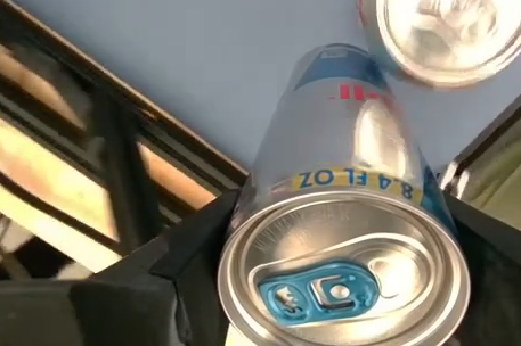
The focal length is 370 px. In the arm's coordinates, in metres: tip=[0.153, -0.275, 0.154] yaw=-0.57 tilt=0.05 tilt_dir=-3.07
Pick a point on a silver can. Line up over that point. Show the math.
Silver can: pixel (347, 165)
Where the gripper would land: (332, 208)
Offset right in the picture ≈ 0.001 m
Offset up in the picture ≈ 0.024 m
Picture right, in the arm's axes = (cos(yaw), sin(yaw)) = (cos(-0.57), sin(-0.57)) = (0.842, -0.540)
Picture up, in the arm's axes = (-sin(yaw), cos(yaw)) = (0.540, 0.842)
Move = offset right × picture right + offset up × picture up = 0.001 × (0.842, -0.540) + 0.024 × (0.540, 0.842) = (0.014, 0.020) m
Goal = tip + move = (0.153, -0.275) + (0.014, 0.020) = (0.167, -0.255) m
Distance to move = √(0.014² + 0.020²) = 0.024 m
Lined up before the move (within 0.02 m)? 0.024 ≥ 0.02, so no
